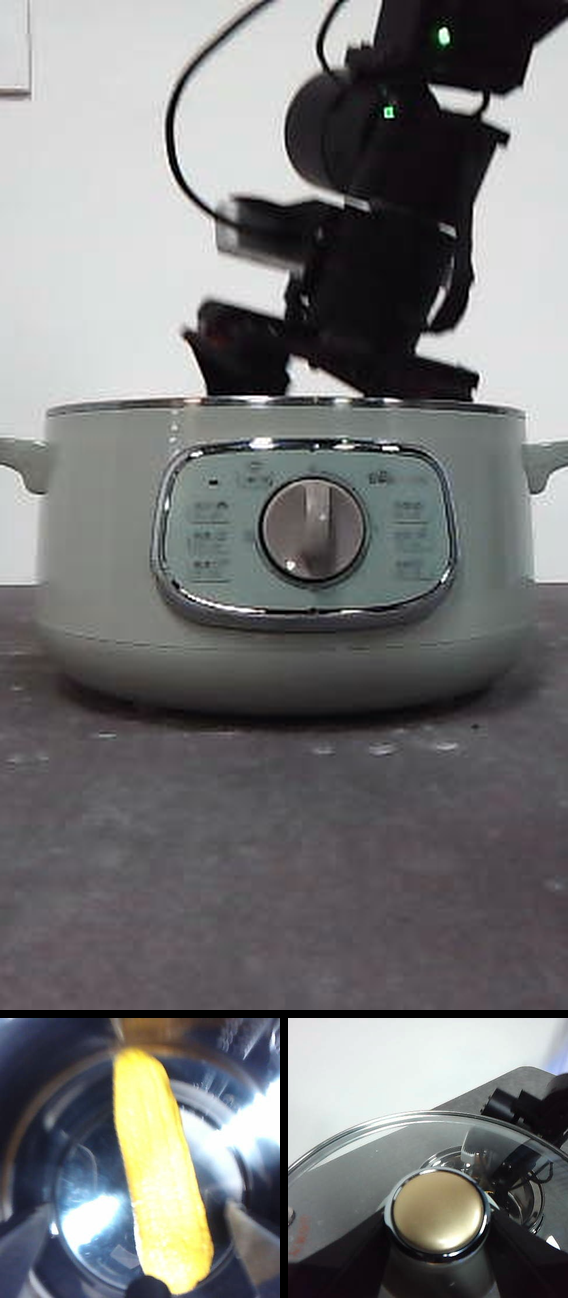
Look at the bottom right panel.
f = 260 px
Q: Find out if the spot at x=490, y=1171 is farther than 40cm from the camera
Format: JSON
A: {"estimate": false}
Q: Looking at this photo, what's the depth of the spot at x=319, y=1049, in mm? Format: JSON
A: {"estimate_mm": 610}
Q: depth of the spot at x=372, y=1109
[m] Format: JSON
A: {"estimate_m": 0.788}
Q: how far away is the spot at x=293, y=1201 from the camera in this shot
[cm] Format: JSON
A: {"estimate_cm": 18.1}
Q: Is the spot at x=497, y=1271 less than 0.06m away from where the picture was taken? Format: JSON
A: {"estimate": false}
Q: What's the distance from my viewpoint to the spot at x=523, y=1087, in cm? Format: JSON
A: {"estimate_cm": 98.5}
